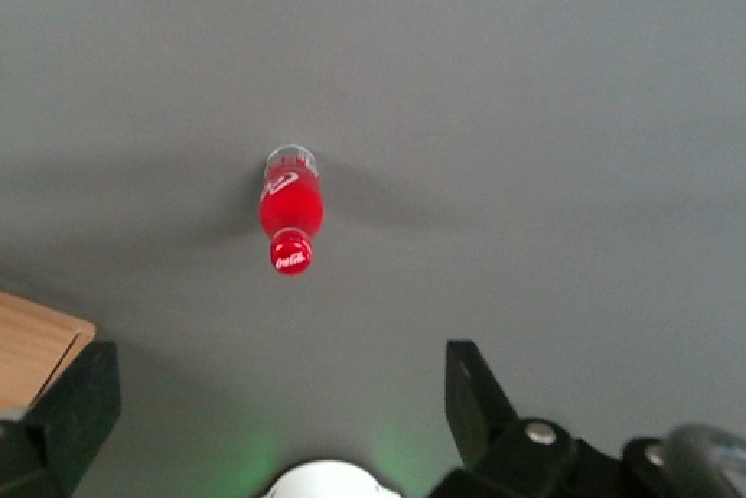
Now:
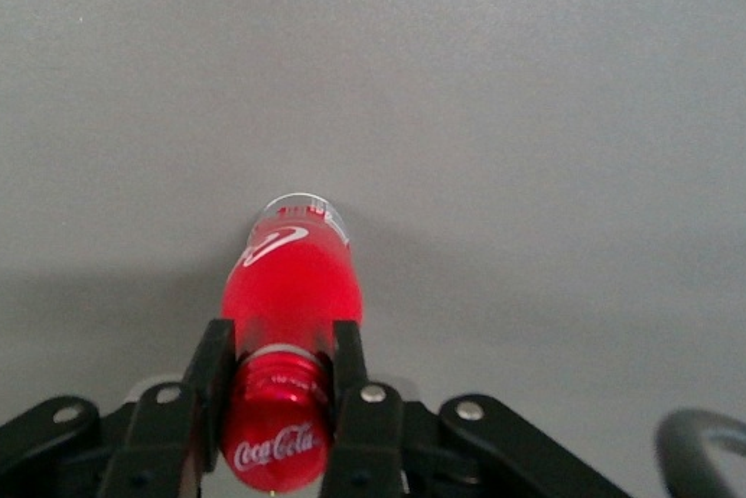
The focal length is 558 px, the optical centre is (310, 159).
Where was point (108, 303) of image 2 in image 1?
[184, 209]
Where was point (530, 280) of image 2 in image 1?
[419, 195]
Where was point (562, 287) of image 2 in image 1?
[437, 199]
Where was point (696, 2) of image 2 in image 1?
[519, 41]
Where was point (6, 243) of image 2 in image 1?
[125, 177]
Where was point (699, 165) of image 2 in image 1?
[517, 132]
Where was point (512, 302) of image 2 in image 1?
[410, 207]
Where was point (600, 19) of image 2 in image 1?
[464, 51]
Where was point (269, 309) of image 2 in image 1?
[283, 218]
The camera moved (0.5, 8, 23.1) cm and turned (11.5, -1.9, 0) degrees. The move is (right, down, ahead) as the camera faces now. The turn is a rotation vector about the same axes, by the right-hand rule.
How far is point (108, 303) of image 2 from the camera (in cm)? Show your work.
In image 1: (184, 209)
Lens distortion: small
Corrected for the turn = (184, 209) rotated by (-11.5, 1.9, 0) degrees = (199, 325)
Shift in x = 199 - 108 = 91 px
Pixels from centre = 199 - 310 = -111 px
Depth = (focal length * move right - pixels from centre * move ahead) / shift = (558 * 0.5 - (-111) * 23.1) / 91 = (279 - (-2564.1)) / 91 = 2843.1 / 91 = 31.2 cm
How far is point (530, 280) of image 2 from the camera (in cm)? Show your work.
In image 1: (419, 195)
Lens distortion: small
Corrected for the turn = (419, 195) rotated by (-11.5, 1.9, 0) degrees = (442, 311)
Shift in x = 442 - 530 = -88 px
Pixels from centre = 442 - 310 = 132 px
Depth = (focal length * move right - pixels from centre * move ahead) / shift = (558 * 0.5 - 132 * 23.1) / (-88) = (279 - 3049.2) / (-88) = -2770.2 / (-88) = 31.5 cm
